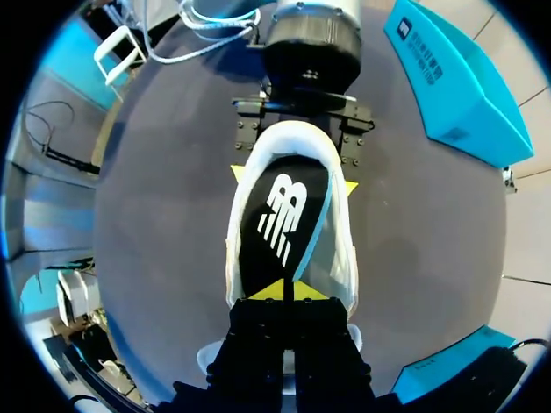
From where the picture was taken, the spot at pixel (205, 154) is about 23.8 cm away.
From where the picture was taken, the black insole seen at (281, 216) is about 11.7 cm away.
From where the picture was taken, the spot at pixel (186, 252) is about 22.7 cm away.
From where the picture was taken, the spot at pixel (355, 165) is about 15.7 cm away.
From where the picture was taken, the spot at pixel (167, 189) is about 23.9 cm away.
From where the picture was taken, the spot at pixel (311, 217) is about 11.3 cm away.
